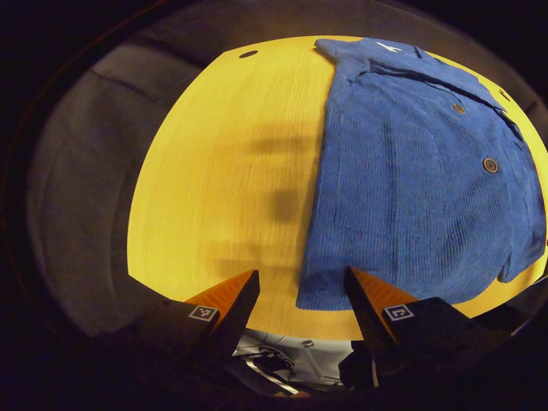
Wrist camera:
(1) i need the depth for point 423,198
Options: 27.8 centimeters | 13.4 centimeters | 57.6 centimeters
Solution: 13.4 centimeters
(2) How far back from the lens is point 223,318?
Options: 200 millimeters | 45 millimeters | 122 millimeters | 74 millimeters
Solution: 74 millimeters
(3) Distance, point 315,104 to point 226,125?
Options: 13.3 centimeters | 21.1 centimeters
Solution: 13.3 centimeters
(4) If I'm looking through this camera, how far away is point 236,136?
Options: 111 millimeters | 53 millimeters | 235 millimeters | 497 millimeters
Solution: 235 millimeters
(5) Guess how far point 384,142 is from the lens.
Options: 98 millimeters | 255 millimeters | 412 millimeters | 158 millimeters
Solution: 158 millimeters
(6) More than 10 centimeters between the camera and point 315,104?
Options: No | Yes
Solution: Yes
